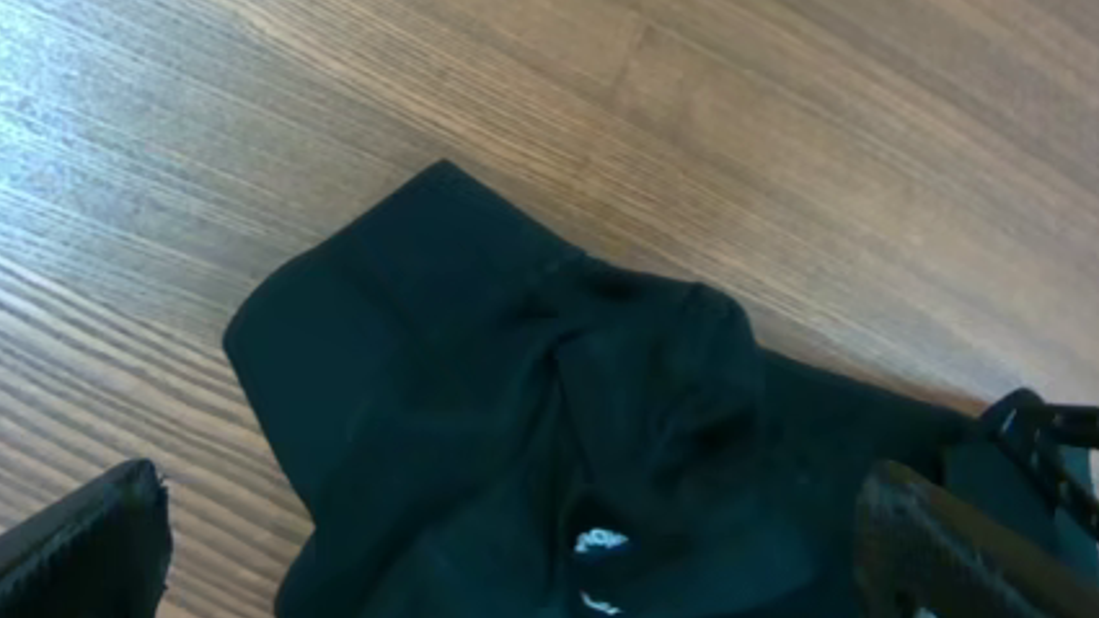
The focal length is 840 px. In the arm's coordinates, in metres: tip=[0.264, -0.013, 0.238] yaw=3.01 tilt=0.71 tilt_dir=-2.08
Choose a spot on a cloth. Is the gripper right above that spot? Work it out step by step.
Cloth: pixel (577, 471)
Spot straight below the gripper: (332, 415)
Error right in the image ≈ 0.091 m
Error up in the image ≈ -0.021 m
Image right, in the arm's axes = (cos(yaw), sin(yaw)) = (cos(3.01), sin(3.01)) = (-0.991, 0.131)
Image up, in the arm's axes = (-sin(yaw), cos(yaw)) = (-0.131, -0.991)
Move = error right × image right + error up × image up = 0.091 × (-0.991, 0.131) + (-0.021) × (-0.131, -0.991) = (-0.087, 0.033) m
Goal = tip + move = (0.264, -0.013) + (-0.087, 0.033) = (0.177, 0.020) m
Length of the move = √((-0.087)² + 0.033²) = 0.093 m
Lined up (within 0.02 m)? 0.093 ≥ 0.02, so no
